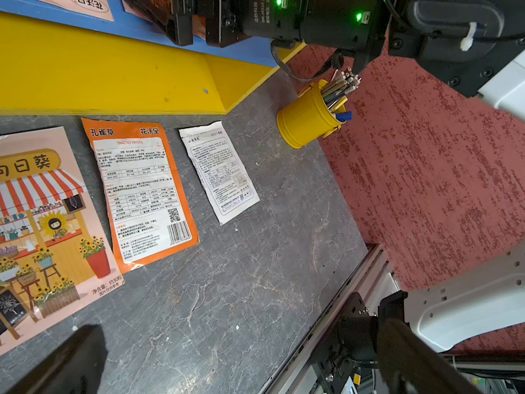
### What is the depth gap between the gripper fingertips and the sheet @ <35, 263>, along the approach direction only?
about 5.3 inches

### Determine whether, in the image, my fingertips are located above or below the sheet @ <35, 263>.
below

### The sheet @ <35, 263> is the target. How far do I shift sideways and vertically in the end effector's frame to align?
left: 7.3 inches, then down: 3.8 inches

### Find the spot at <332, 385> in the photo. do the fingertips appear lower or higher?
higher

